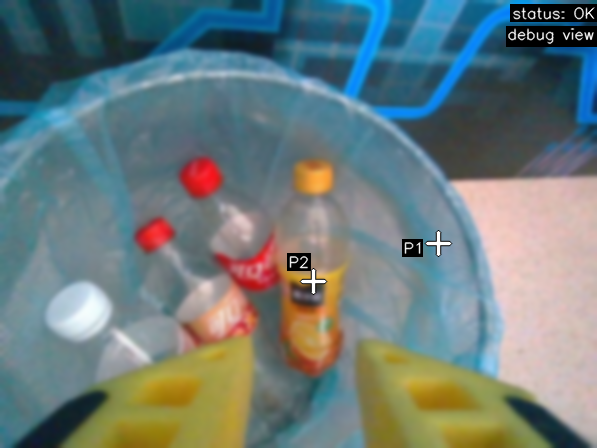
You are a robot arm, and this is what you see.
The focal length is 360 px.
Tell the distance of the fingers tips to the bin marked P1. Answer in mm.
165 mm
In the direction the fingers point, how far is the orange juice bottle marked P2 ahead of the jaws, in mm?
177 mm
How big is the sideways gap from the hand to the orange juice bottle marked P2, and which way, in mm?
7 mm right
